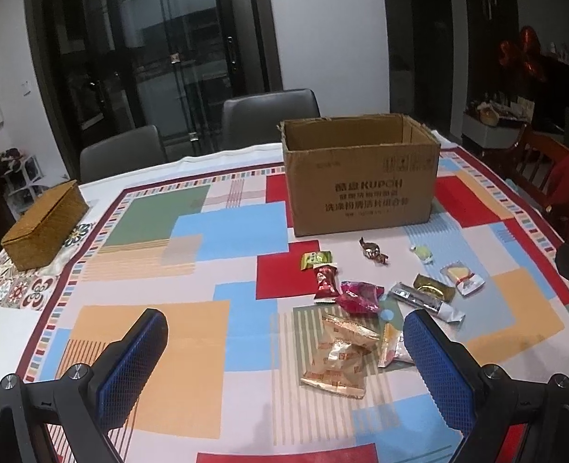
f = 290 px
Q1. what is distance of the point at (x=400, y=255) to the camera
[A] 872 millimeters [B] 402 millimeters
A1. B

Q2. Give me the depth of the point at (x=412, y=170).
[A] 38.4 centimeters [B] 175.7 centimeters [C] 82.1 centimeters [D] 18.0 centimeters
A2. A

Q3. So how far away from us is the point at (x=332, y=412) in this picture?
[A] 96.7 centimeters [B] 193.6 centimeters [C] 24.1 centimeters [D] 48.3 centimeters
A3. C

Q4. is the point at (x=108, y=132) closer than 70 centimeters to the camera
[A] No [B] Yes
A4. A

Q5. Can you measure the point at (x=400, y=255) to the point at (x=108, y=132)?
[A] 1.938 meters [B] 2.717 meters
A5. A

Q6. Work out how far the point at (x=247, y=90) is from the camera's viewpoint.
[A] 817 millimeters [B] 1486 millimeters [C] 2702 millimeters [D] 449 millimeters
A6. B

